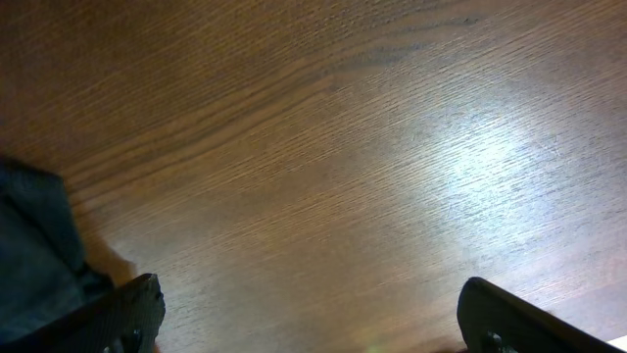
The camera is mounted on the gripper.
**How far does the hand need to go straight ahead to be even with the dark cloth seen at [49, 279]?**
5.1 inches

**What's the left-right separation from the fingertips to the dark cloth seen at [49, 279]?**
left: 8.6 inches

